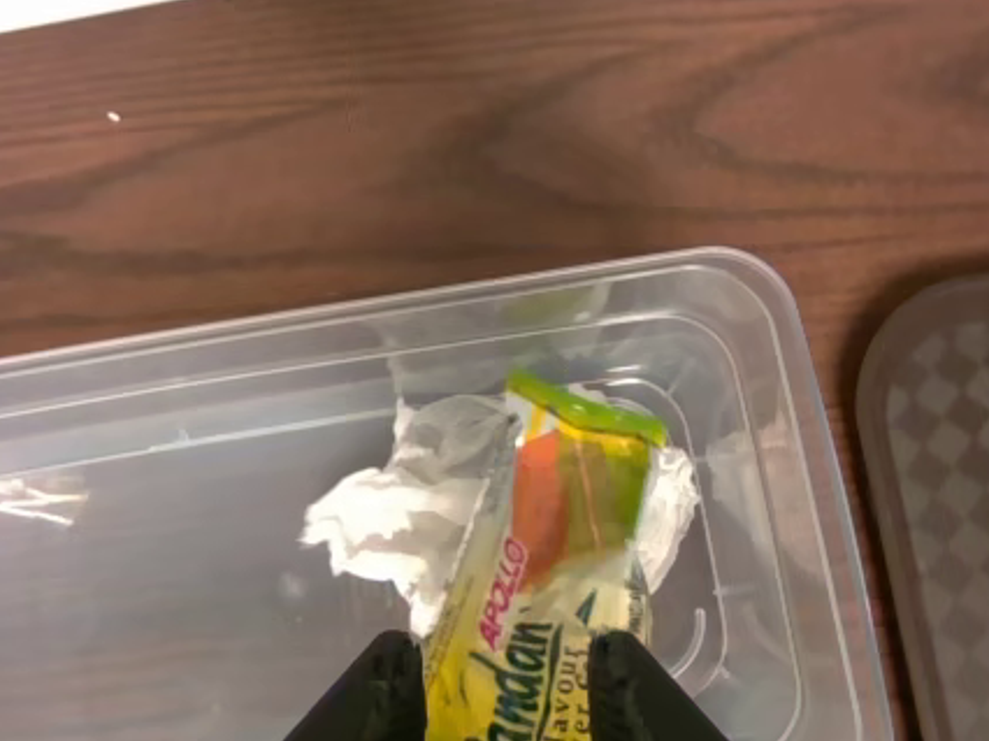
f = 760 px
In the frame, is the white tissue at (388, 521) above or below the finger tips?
above
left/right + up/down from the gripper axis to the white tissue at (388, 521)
left by 36 mm, then down by 70 mm
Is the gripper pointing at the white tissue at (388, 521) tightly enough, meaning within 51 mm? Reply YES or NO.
NO
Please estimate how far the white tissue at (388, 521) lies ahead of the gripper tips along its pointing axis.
133 mm
